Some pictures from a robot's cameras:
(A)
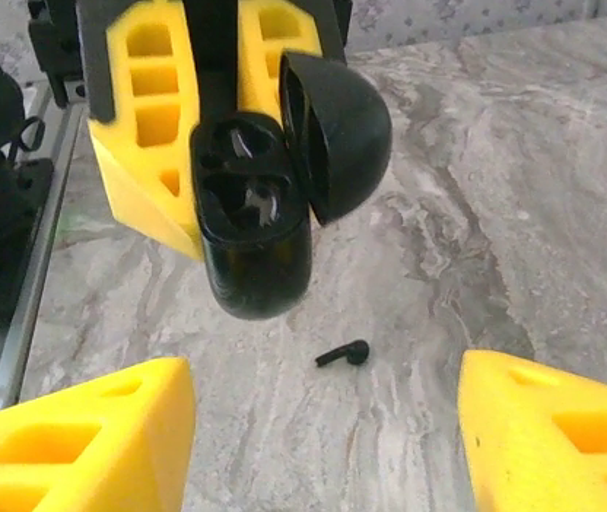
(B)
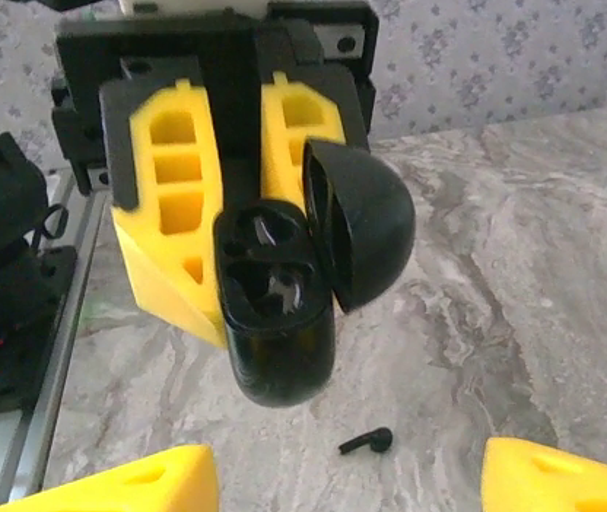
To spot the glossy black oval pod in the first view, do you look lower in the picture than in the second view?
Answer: no
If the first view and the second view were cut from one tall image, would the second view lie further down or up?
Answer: up
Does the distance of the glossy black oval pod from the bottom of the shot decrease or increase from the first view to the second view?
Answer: decrease
